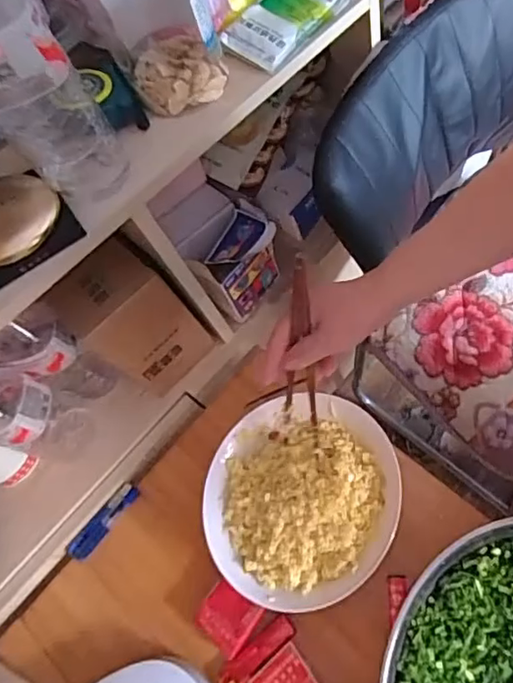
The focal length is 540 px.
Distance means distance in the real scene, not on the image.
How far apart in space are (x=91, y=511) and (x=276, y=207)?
0.422 meters

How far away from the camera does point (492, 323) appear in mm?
782

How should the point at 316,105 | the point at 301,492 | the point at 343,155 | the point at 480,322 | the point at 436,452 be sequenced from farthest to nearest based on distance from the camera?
the point at 436,452
the point at 480,322
the point at 316,105
the point at 301,492
the point at 343,155

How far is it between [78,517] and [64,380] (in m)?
0.156

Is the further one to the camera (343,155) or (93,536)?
(93,536)

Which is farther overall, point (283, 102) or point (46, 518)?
point (46, 518)

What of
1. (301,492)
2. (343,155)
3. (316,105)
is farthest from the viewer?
(316,105)

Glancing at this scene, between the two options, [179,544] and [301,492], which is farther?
[179,544]

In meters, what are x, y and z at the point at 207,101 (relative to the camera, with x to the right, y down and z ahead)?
(-0.039, -0.213, 0.462)

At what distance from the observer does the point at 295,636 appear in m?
0.604

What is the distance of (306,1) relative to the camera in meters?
0.469

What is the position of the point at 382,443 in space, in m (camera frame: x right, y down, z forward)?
(0.144, 0.103, 0.597)

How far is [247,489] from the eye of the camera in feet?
2.023

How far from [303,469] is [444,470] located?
0.687 m

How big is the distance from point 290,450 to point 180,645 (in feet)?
0.716

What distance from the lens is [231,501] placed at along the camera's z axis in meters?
0.618

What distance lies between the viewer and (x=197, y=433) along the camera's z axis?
708 millimetres

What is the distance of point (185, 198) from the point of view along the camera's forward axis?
68.9cm

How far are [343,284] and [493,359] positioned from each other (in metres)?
0.421

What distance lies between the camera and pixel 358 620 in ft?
1.977

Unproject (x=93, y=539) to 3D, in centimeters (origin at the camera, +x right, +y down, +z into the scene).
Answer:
(-16.5, 20.7, 70.2)

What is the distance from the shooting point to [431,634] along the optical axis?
546 millimetres

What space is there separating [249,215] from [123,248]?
0.159 meters
